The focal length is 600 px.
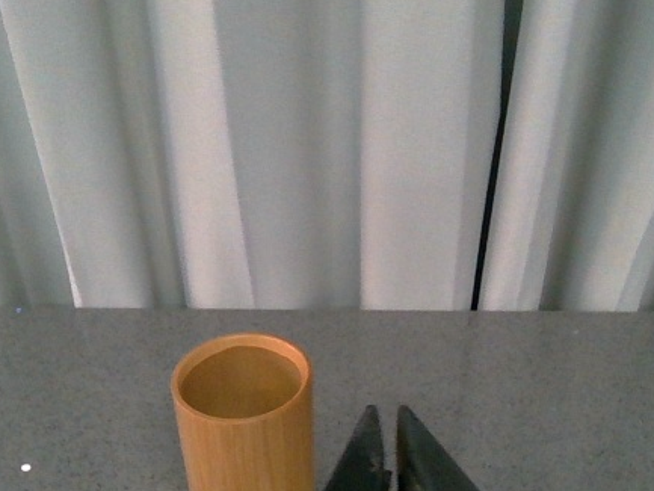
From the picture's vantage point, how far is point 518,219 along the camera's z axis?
603 millimetres

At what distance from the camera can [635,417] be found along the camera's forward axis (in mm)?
497

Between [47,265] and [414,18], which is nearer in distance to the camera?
[414,18]

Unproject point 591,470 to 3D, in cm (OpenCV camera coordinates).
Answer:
(20.1, 17.1, 44.4)

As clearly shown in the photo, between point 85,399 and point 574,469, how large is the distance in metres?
0.41

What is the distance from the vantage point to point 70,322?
0.62 metres

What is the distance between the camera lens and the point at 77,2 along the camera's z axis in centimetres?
51.7

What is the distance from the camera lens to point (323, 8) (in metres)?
0.54

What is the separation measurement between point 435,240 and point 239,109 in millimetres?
231

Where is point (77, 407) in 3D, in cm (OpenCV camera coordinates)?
(-21.5, 14.0, 50.7)

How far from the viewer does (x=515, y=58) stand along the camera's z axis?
55.5 cm

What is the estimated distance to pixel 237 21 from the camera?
510 mm

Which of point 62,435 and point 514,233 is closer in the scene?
point 62,435

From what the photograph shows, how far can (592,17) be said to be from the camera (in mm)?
535

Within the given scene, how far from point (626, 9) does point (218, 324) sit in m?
0.48

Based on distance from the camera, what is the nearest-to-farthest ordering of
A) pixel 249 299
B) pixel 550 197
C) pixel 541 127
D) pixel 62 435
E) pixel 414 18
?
pixel 62 435, pixel 414 18, pixel 541 127, pixel 550 197, pixel 249 299

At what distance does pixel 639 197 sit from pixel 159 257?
0.49 m

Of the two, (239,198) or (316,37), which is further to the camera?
(239,198)

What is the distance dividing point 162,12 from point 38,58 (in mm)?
114

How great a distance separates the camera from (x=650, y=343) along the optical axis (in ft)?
1.94

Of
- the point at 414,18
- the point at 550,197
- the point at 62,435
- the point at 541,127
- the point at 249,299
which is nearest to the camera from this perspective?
the point at 62,435

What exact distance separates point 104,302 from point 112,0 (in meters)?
0.30

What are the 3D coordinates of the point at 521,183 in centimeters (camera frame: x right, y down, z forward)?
(18.8, -5.9, 58.6)
